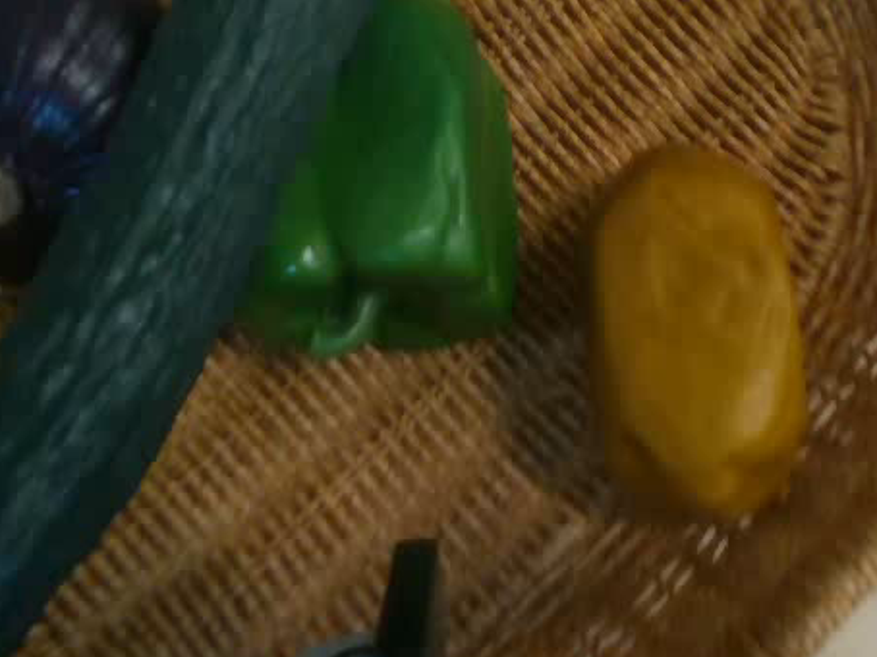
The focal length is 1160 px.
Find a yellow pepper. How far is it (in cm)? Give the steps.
Pixel: (698, 335)
Opposite edges: (683, 148), (707, 511)
Size in pixels = √((707 - 683)² + (511 - 148)²) = 364 px
True size ≈ 8.4 cm
Distance from the camera = focal length × true size / size in pixels = 1160 × 8.4 / 364 = 26.8 cm
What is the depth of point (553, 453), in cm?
30.5
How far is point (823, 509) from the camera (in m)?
0.254
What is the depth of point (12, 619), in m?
0.229
